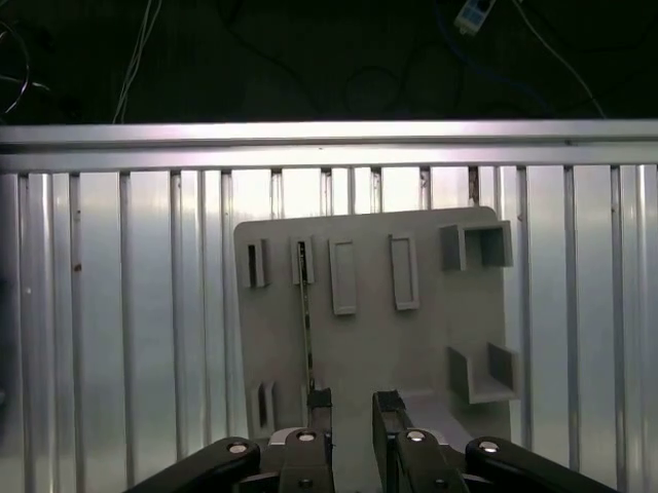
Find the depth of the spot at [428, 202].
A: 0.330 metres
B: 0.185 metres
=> A
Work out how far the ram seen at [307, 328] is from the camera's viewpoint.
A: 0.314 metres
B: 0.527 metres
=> A
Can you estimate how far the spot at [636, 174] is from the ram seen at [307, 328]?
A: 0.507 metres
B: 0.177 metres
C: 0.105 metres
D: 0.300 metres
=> D
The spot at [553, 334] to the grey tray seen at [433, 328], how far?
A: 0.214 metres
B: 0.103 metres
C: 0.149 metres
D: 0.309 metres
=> B
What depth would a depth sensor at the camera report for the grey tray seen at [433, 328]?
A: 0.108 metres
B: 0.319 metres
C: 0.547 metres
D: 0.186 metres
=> B
